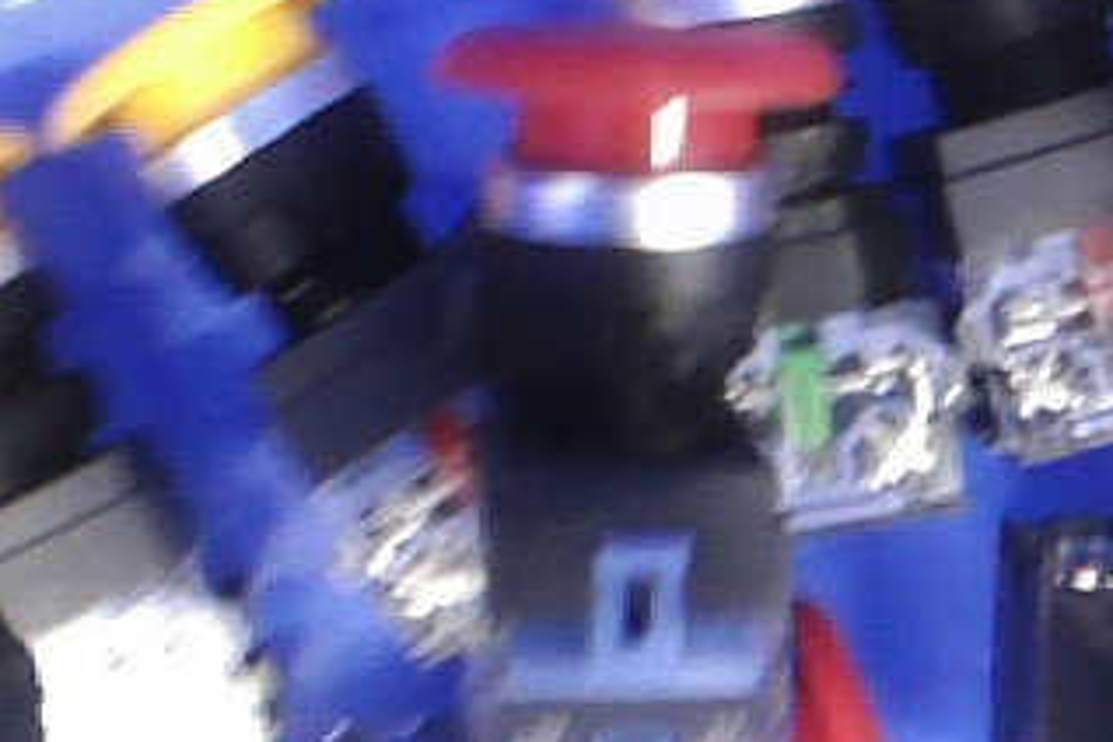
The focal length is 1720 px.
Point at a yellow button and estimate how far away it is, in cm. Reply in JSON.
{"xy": [236, 36], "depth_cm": 18.2}
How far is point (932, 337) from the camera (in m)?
0.192
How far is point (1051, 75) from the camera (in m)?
0.191
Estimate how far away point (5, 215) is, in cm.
19.2
